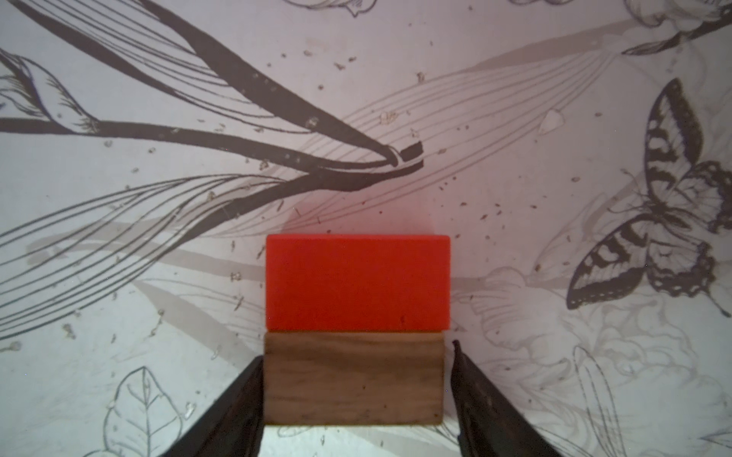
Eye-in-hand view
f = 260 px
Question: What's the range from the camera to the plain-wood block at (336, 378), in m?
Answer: 0.084m

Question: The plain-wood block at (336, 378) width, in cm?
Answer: 2.8cm

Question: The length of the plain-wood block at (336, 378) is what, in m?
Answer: 0.058m

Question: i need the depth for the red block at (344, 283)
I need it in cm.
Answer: 8.4cm

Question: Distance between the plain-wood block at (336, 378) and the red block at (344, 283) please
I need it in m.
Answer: 0.029m

